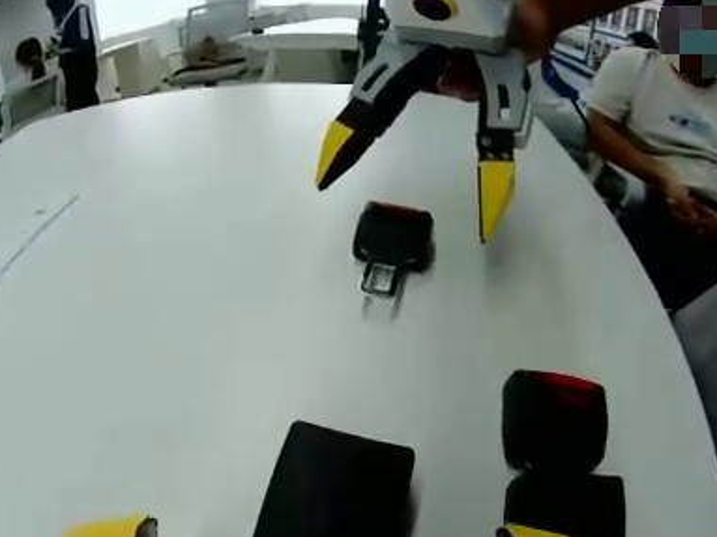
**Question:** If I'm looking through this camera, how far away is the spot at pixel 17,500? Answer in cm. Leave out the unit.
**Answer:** 11.7

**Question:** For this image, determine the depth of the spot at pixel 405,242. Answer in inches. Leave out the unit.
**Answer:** 10.0

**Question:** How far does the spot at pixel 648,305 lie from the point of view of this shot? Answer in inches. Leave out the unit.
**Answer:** 10.5

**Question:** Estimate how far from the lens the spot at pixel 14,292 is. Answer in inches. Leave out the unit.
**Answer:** 9.3

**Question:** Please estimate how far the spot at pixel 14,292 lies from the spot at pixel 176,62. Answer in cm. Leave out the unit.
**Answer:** 279.7

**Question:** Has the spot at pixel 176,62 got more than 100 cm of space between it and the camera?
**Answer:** yes

